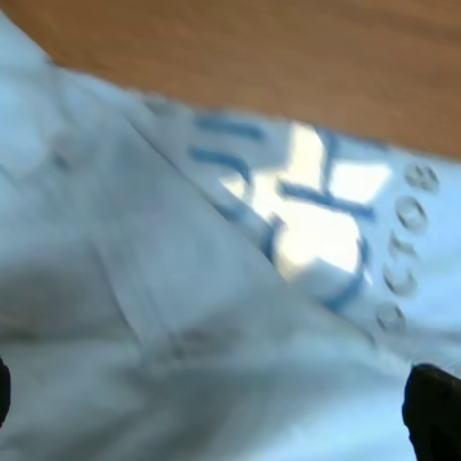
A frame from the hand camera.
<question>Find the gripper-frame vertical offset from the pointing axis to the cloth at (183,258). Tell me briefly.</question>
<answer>Move 2.9 cm down.</answer>
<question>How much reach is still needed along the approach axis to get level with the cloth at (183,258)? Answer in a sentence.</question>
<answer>For the fingertips to be even with the cloth at (183,258), the arm must advance 10.6 cm.</answer>
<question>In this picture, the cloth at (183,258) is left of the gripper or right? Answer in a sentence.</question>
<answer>In this image, the cloth at (183,258) sits on the gripper's left.</answer>
